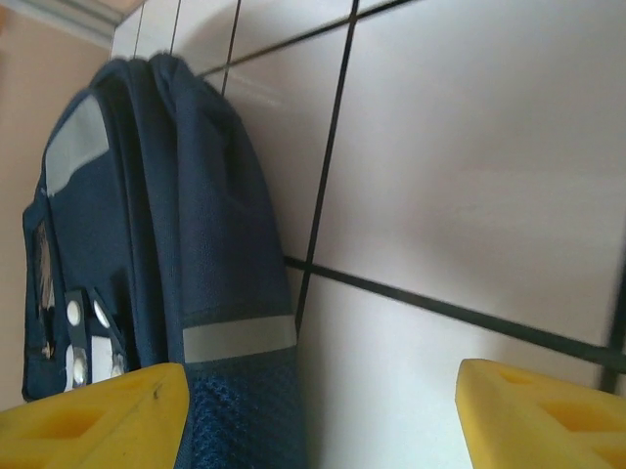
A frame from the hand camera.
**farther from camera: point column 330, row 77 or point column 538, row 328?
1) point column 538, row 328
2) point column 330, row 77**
2

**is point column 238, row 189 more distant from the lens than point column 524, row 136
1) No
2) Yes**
2

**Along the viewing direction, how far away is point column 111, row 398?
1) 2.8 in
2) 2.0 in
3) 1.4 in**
1

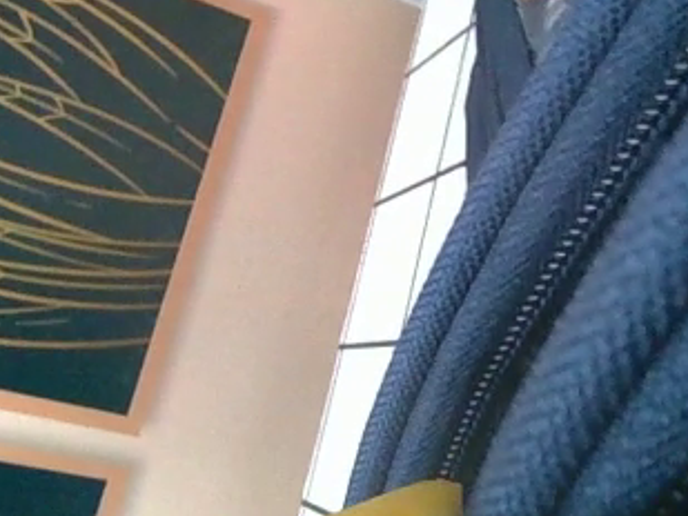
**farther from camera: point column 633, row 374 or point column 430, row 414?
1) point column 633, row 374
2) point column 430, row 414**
2

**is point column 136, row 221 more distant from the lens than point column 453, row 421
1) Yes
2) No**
1

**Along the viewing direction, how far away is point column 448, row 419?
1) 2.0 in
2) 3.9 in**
2

